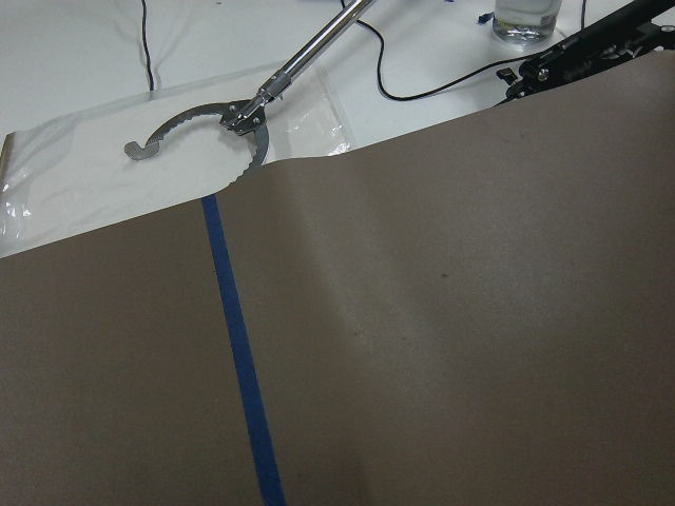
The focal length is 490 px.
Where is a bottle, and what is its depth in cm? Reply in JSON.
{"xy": [523, 21], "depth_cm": 54.0}
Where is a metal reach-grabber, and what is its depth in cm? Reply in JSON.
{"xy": [243, 118], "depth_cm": 50.5}
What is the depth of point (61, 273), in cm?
31.5
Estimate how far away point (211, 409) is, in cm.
25.3
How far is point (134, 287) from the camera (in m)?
0.302
